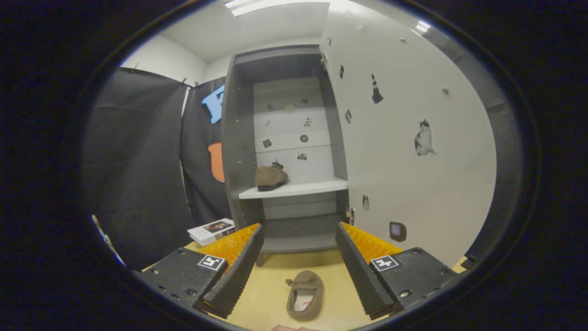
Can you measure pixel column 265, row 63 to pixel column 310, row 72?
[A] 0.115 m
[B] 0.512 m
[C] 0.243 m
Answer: C
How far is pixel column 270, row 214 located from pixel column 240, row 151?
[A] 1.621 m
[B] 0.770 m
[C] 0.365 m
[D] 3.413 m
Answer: C
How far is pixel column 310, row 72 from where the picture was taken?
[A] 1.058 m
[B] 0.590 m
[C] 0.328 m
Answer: B
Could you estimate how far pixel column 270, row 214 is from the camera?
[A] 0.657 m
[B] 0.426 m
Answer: A
